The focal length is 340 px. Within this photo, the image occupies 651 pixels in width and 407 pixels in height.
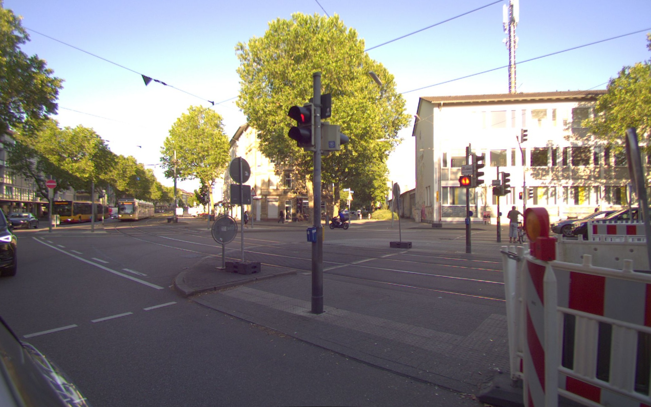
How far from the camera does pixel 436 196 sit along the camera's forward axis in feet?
96.3

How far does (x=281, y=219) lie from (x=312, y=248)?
30.3m

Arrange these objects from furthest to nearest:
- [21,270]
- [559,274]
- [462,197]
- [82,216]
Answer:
[82,216] > [462,197] > [21,270] > [559,274]

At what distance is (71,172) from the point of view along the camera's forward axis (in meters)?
55.6

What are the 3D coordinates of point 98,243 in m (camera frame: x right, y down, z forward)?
(-10.86, 1.93, 16.53)

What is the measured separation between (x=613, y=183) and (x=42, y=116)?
53.9m

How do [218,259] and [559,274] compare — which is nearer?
[559,274]

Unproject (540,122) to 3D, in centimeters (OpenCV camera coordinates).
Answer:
(2269, -800, 3481)

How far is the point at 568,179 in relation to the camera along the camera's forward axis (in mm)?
32655

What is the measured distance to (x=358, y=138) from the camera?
3374cm

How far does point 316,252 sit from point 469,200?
87.2ft

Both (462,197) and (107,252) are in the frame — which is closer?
(107,252)

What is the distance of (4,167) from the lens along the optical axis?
2286 inches

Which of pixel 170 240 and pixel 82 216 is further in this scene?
pixel 82 216

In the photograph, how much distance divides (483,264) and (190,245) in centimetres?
1230

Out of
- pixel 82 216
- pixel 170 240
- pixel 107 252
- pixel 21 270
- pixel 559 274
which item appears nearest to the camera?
pixel 559 274

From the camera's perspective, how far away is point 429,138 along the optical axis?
36.6 m

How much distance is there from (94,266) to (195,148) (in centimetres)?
4679

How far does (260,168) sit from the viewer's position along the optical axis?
49.1 m

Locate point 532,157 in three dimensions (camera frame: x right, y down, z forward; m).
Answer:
(22.41, -4.65, 35.76)

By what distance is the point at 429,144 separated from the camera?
36.7m

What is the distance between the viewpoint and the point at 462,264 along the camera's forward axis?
9.49 meters

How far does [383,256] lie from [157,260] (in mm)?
7179
